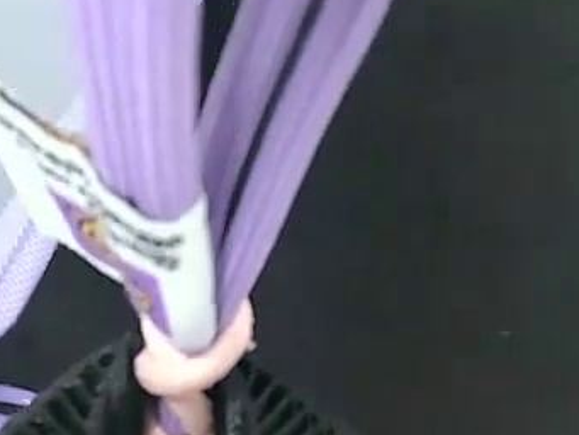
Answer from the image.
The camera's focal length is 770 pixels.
Input: What's the z-distance of the point at <464, 153> from the camera, in inches? Reply in plain English.
Output: The point at <464, 153> is at a depth of 12.8 inches.
Input: the point at <545, 243> vs the point at <202, 430>, which is further away
Reply in plain English.
Output: Comparing how far the point at <545, 243> and the point at <202, 430> are from the camera, the farther is the point at <545, 243>.
Input: Estimate how far from the lens the point at <335, 342> is. In inches, please. Reply in plain English.
Output: From where the picture was taken, the point at <335, 342> is about 11.5 inches away.
Input: Judge whether the point at <404, 67> lies more than 5.8 inches away from the camera.
Output: Yes
Input: Next: the point at <481, 333> or the point at <11, 303>, which is closer to the camera? Reply in plain English.
Output: Of the point at <481, 333> and the point at <11, 303>, the camera is closer to the point at <11, 303>.
Input: How far is the point at <11, 303> to the point at <404, 67>, in inches? Reply in plain English.
Output: From the point at <11, 303> to the point at <404, 67> it is 7.1 inches.
